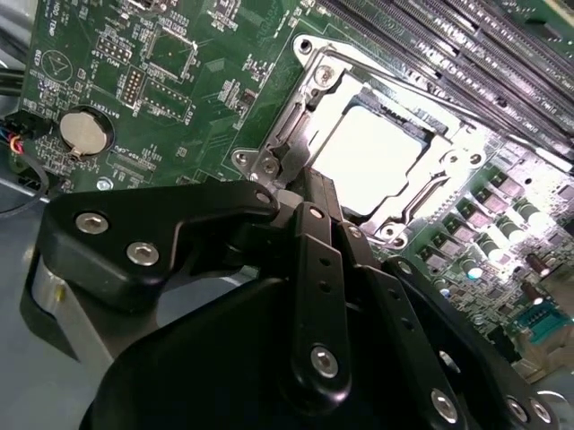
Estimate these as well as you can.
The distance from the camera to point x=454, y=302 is 21.7 centimetres.
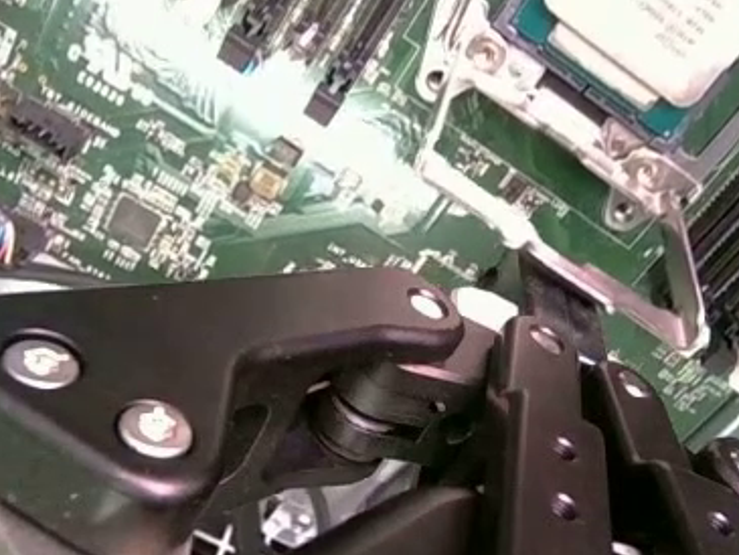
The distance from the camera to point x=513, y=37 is 17.9 centimetres.
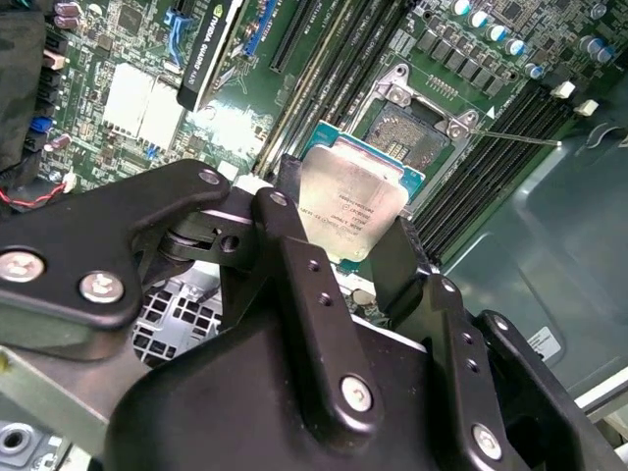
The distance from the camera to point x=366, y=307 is 34.3 centimetres.
